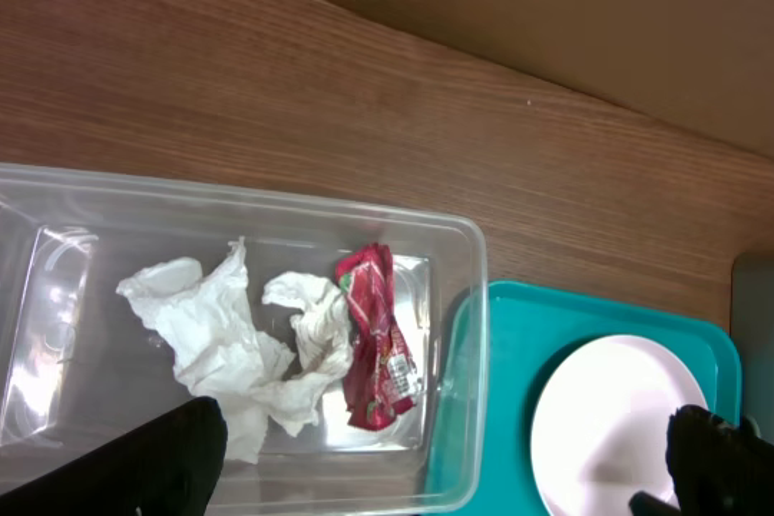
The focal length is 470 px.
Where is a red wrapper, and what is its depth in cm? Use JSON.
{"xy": [379, 384], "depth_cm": 34.2}
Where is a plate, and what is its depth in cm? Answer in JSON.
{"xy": [617, 387], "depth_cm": 42.9}
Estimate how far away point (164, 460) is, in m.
0.075
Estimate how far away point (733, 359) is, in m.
0.467
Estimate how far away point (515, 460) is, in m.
0.403
